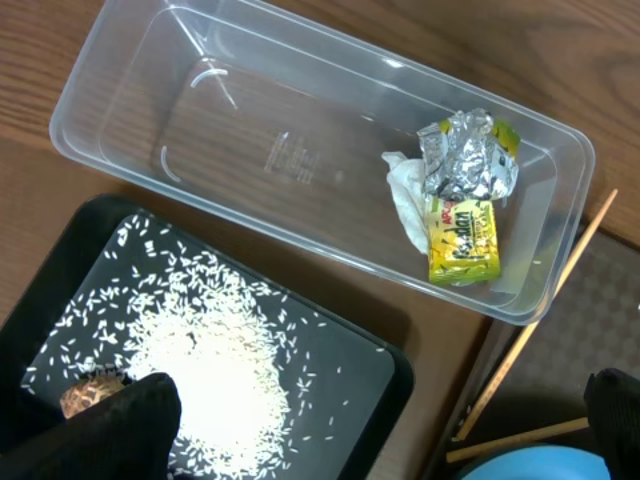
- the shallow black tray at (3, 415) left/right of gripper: Left
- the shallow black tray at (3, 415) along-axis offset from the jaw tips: 15.3 cm
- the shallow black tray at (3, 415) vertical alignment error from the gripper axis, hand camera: Down: 17.9 cm
